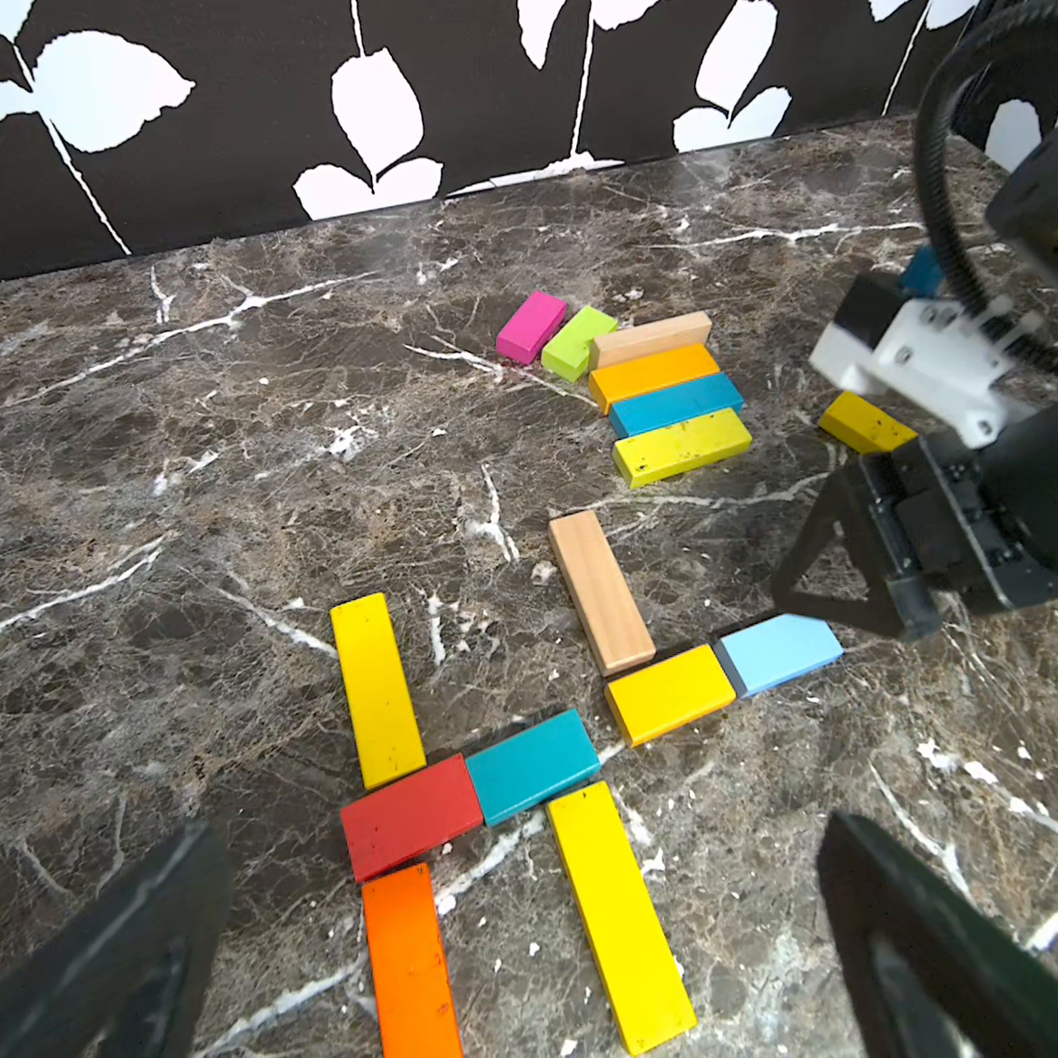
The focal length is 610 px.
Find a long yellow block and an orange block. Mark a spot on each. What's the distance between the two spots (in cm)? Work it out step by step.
Long yellow block: pixel (375, 689), depth ≈ 30.9 cm
Orange block: pixel (411, 960), depth ≈ 24.9 cm
Offset across the image ≈ 9.1 cm
Depth offset = 30.9 − 24.9 = 6.0 cm
Total distance = √(offset across the image² + depth offset²) = √(9.1² + 6.0²) = 10.9 cm
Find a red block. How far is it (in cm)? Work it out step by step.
Location: (411, 812)
Edge pixels: (348, 847), (473, 786)
Apparent size = √((473 − 348)² + (847 − 786)²) = 139 px
Actual size ≈ 5.9 cm
Depth = focal length × actual size / apparent size = 610 × 5.9 / 139 = 25.9 cm
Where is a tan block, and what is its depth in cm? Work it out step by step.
Location: (598, 585)
Edge pixels: (566, 516), (631, 667)
Apparent size = √((631 − 566)² + (667 − 516)²) = 164 px
Actual size ≈ 9.1 cm
Depth = focal length × actual size / apparent size = 610 × 9.1 / 164 = 33.8 cm
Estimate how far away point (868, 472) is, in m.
0.237
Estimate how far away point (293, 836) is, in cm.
28.4
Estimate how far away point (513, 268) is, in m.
0.518
